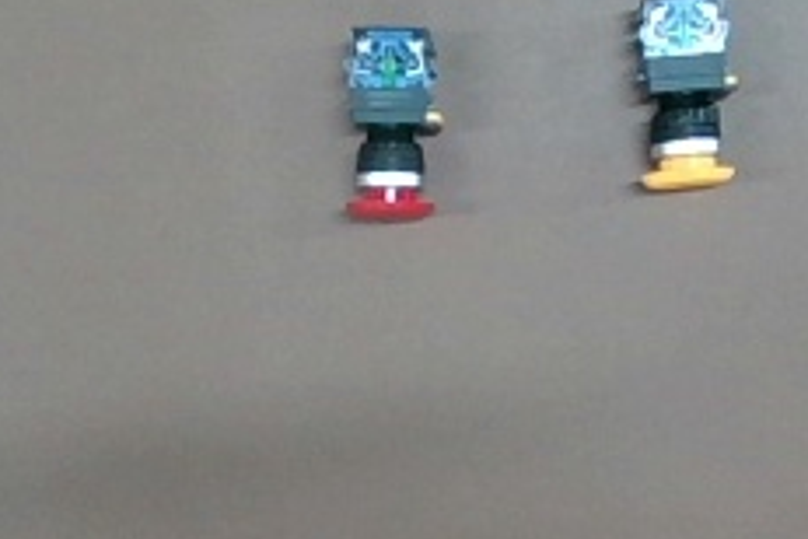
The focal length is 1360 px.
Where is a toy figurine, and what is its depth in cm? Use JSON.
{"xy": [397, 61], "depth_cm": 56.5}
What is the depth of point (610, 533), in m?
0.627
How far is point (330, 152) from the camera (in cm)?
60.1
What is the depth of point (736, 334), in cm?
60.3
